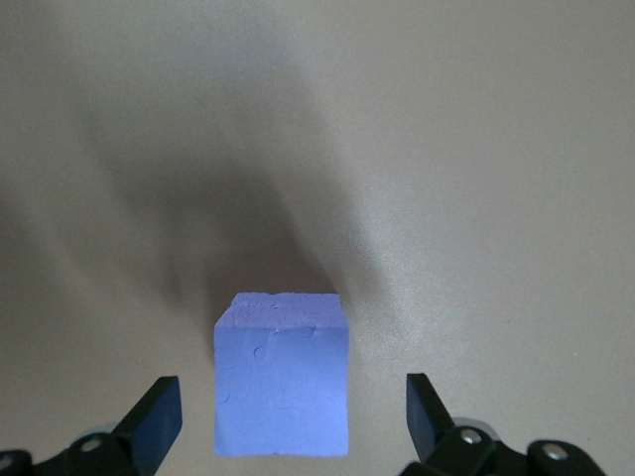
the block span across (mm):
56
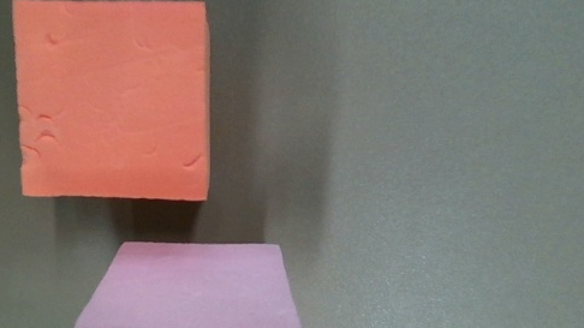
the orange cube span across (mm):
63
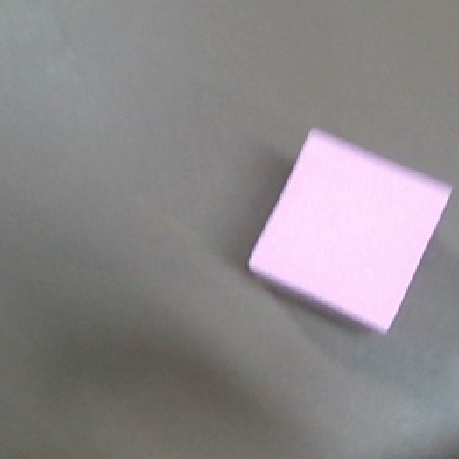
the pale pink block @ <354, 221> span across (mm):
59
